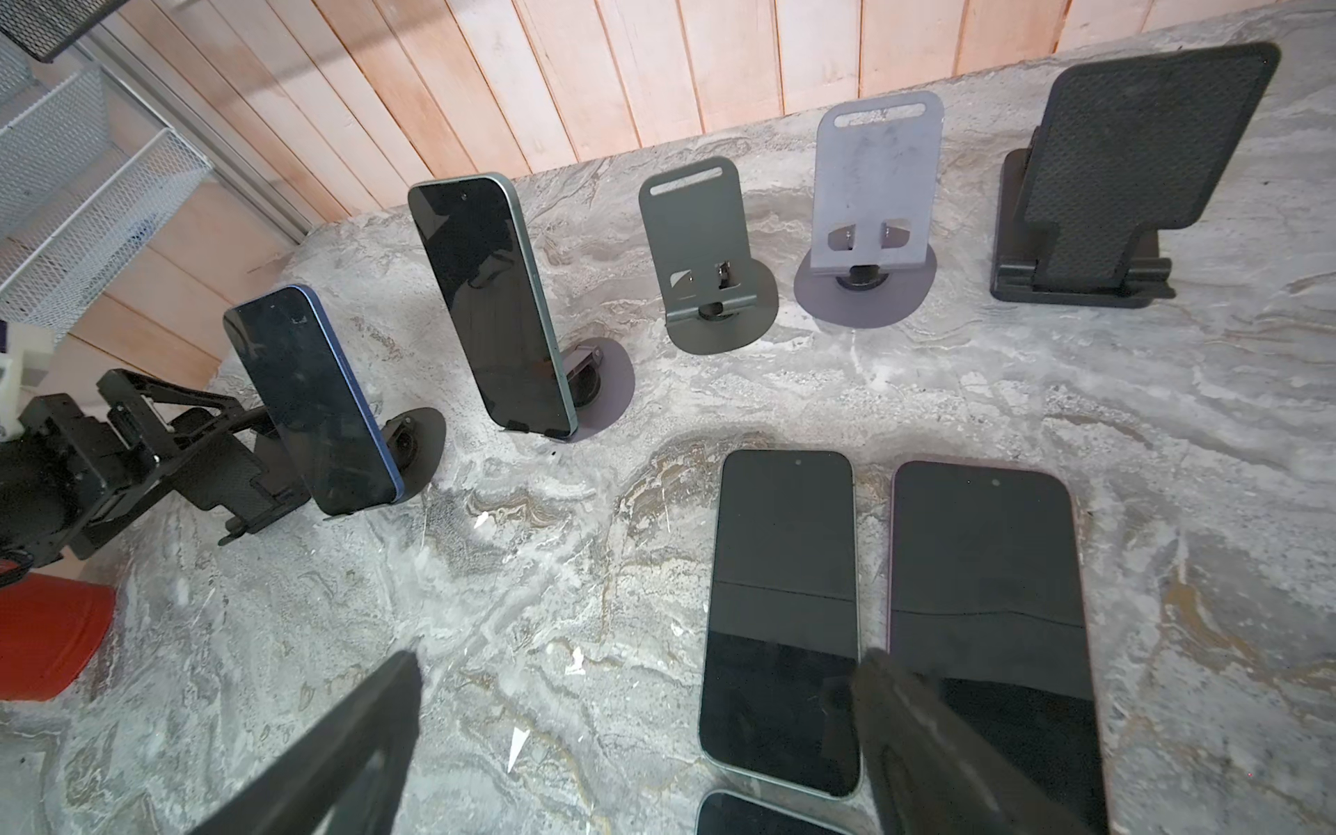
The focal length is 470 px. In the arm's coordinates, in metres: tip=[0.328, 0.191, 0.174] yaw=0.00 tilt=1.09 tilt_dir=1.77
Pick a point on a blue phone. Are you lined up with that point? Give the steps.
Blue phone: at (280, 332)
Spot straight below the gripper: (764, 716)
Gap right in the image ≈ -0.263 m
Gap up in the image ≈ 0.196 m
Image right, in the arm's axes = (cos(yaw), sin(yaw)) = (cos(0.00), sin(0.00)) = (1.000, 0.000)
Image up, in the arm's axes = (-sin(yaw), cos(yaw)) = (0.000, 1.000)
Move = gap right × image right + gap up × image up = -0.263 × (1.000, 0.000) + 0.196 × (0.000, 1.000) = (-0.263, 0.196) m
New position = tip + move = (0.328, 0.191) + (-0.263, 0.196) = (0.065, 0.387) m
Length of the move = √((-0.263)² + 0.196²) = 0.328 m
Lined up (within 0.02 m)? 0.328 ≥ 0.02, so no
